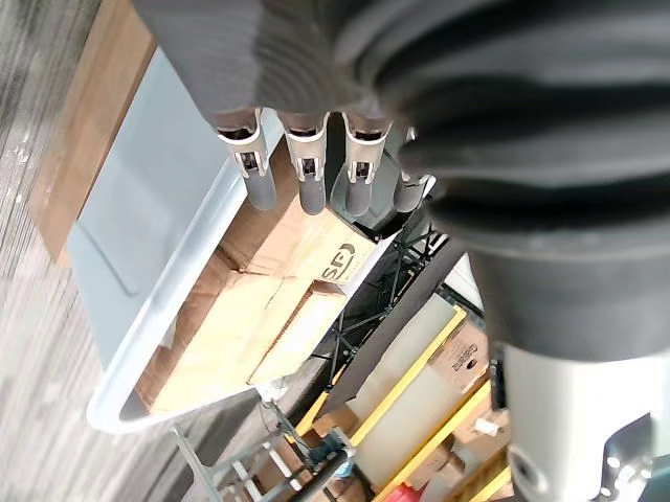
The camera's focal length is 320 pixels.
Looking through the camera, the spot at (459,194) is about 6.2 centimetres away.
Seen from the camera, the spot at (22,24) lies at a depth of 41.8 centimetres.
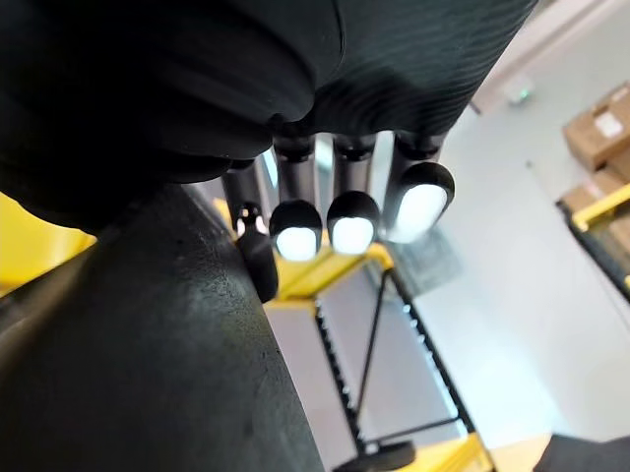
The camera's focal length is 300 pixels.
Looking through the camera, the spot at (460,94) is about 7.9 centimetres away.
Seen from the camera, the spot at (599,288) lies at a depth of 144.4 centimetres.
